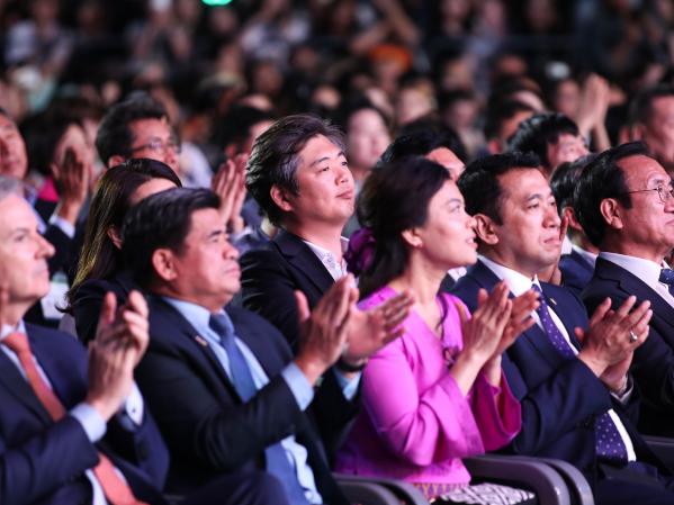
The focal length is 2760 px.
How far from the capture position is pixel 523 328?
6.12m

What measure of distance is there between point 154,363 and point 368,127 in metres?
6.63

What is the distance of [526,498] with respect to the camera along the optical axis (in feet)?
20.9

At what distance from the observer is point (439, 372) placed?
20.8ft

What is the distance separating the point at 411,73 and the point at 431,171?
12.4 meters

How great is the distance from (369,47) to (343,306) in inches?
592

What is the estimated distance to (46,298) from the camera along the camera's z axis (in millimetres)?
9039

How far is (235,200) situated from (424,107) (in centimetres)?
789

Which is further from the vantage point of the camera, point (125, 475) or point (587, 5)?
point (587, 5)

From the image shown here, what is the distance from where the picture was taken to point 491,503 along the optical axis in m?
6.21

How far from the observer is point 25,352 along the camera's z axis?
541cm

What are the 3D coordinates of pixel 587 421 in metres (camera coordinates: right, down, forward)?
(0.63, 0.42, 6.93)

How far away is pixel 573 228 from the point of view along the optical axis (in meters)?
9.62

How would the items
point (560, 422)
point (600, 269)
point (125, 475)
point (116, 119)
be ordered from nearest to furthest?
point (125, 475) → point (560, 422) → point (600, 269) → point (116, 119)

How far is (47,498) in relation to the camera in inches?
206

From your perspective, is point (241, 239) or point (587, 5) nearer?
point (241, 239)

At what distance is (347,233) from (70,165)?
1.22 m

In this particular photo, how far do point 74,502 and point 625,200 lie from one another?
3.21 m

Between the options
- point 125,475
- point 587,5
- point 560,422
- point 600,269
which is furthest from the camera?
point 587,5

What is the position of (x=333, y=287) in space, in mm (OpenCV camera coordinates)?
(-7, 69, 5484)

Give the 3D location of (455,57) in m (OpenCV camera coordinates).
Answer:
(0.86, -1.42, 20.17)

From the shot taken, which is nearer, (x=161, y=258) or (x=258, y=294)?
(x=161, y=258)

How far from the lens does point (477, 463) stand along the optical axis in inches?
260
